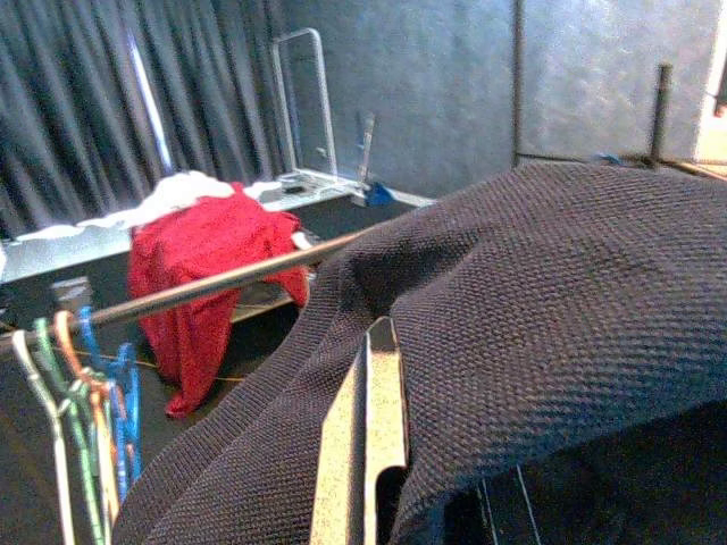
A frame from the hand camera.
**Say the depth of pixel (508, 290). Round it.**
3 in

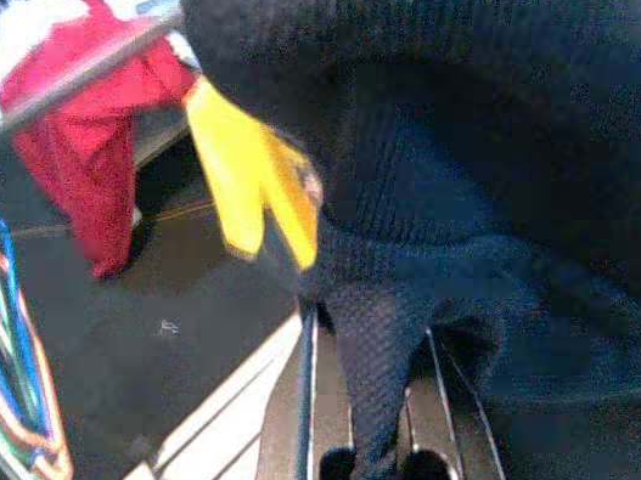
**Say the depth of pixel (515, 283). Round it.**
3 in

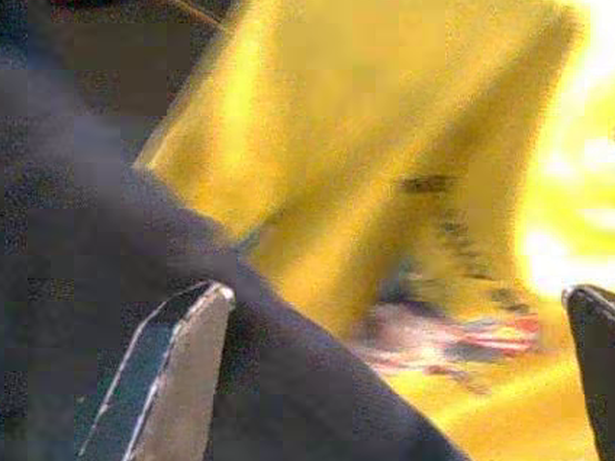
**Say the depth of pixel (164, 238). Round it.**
5 in

